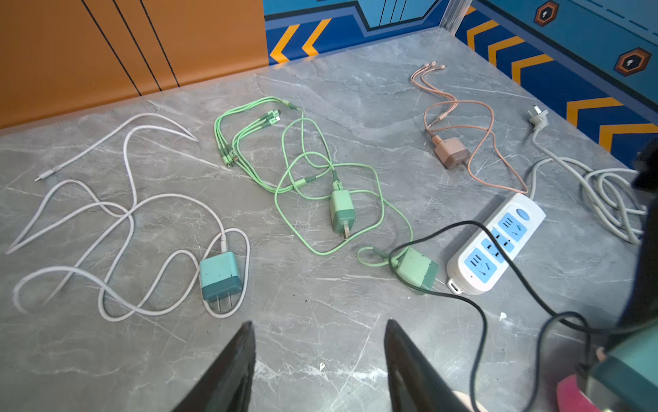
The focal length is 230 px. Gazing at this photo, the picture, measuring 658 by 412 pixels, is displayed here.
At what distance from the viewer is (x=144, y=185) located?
349mm

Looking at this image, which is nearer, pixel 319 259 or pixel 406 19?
pixel 319 259

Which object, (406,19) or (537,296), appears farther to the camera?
(406,19)

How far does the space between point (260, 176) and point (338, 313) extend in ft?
0.74

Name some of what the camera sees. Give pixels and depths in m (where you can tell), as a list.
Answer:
- pale pink plug (450, 151): 0.408 m
- black cable (473, 306)

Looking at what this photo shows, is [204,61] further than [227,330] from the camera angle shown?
Yes

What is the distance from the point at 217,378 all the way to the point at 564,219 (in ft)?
1.81

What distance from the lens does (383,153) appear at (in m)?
0.43

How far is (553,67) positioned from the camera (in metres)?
0.57

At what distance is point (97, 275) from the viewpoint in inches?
11.24

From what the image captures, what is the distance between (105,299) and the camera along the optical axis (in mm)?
274

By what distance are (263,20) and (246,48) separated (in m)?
0.06

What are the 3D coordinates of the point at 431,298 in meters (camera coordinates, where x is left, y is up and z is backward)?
(-0.148, -0.122, -0.310)

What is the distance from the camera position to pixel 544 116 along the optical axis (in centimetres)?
48.5

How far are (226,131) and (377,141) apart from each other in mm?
279

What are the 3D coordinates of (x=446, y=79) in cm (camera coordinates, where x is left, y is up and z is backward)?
(-30.1, 27.8, -56.0)

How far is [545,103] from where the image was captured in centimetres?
60.2

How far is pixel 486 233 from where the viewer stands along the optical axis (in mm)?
332
